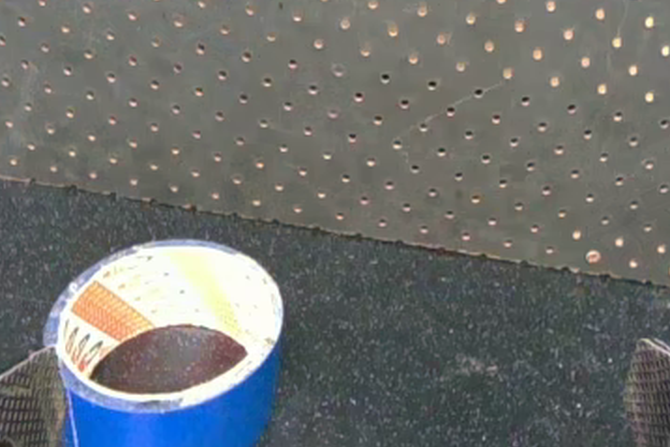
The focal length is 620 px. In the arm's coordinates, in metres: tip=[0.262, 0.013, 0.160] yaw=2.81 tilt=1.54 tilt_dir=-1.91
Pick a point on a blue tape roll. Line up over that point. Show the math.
Blue tape roll: pixel (191, 419)
Where the gripper would land: below the picture
Gap right in the picture ≈ -0.040 m
Gap up in the picture ≈ 0.068 m
Picture right, in the arm's axes = (cos(yaw), sin(yaw)) = (cos(2.81), sin(2.81)) = (-0.946, 0.326)
Picture up, in the arm's axes = (-sin(yaw), cos(yaw)) = (-0.326, -0.946)
Move = gap right * picture right + gap up * picture up = -0.040 * (-0.946, 0.326) + 0.068 * (-0.326, -0.946) = (0.016, -0.077) m
Target = tip + move = (0.262, 0.013) + (0.016, -0.077) = (0.278, -0.064) m
Distance to move = sqrt(0.016^2 + (-0.077)^2) = 0.079 m
Already lined up (within 0.02 m)? 0.079 >= 0.02, so no
